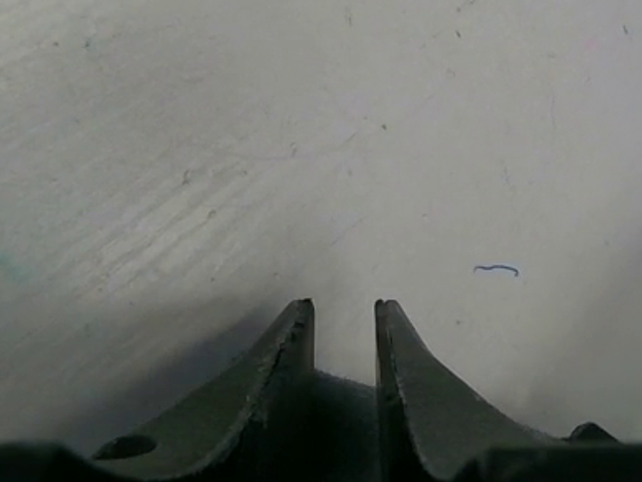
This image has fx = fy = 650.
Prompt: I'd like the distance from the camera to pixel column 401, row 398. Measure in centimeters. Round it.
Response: Depth: 9 cm.

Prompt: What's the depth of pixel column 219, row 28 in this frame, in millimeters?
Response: 150 mm or so.

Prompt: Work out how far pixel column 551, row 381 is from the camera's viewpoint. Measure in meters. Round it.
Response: Estimated at 0.23 m.

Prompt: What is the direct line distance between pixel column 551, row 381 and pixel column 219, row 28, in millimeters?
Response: It's about 171 mm.

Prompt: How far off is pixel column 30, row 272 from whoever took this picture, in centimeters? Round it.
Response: Roughly 13 cm from the viewpoint.

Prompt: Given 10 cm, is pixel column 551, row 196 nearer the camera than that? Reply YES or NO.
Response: NO

